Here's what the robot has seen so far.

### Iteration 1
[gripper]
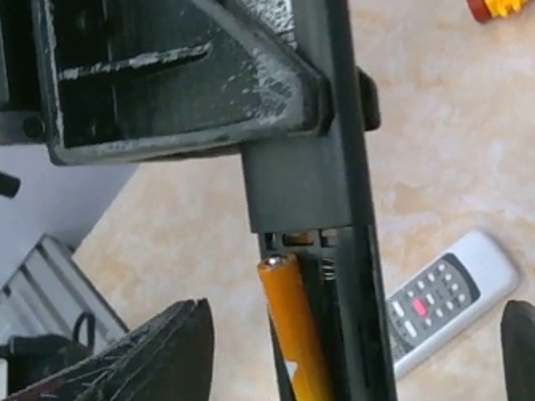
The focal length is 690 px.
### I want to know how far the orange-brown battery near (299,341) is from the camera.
0.171 m


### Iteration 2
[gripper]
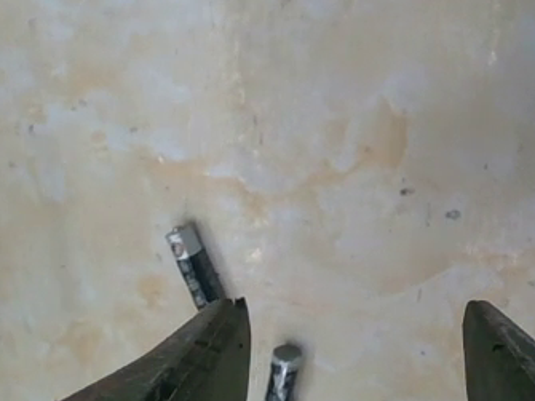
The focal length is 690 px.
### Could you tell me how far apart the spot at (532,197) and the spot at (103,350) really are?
0.184 m


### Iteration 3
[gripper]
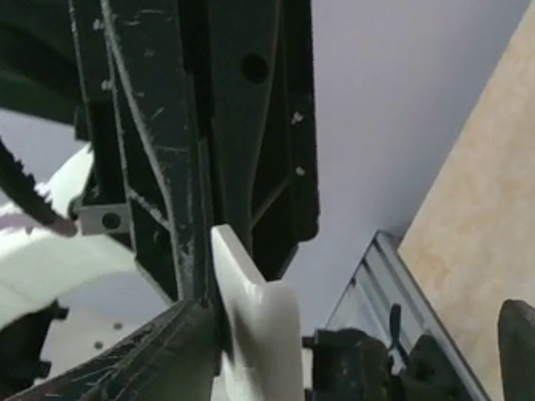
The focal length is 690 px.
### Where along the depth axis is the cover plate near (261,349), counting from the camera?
0.142 m

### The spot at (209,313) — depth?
0.146 m

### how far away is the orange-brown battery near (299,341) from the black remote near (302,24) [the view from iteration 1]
0.077 m

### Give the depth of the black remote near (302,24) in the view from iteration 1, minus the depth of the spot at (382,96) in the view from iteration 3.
-0.618 m

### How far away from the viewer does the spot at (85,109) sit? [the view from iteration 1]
0.203 m

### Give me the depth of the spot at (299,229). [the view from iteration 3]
0.226 m

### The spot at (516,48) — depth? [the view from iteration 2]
0.179 m

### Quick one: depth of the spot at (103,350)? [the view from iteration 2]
0.290 m

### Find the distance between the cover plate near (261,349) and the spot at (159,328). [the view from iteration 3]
0.026 m

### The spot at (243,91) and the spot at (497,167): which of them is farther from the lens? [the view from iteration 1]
the spot at (497,167)

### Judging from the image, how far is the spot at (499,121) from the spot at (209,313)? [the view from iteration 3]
0.594 m

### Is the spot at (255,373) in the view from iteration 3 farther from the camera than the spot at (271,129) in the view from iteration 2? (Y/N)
N

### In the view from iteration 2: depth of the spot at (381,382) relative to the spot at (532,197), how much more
0.042 m

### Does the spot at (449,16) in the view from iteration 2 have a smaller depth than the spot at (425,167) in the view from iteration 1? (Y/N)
Y

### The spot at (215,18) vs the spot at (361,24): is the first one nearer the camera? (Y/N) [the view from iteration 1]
Y

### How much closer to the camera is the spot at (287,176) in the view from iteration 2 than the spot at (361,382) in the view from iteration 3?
0.294 m

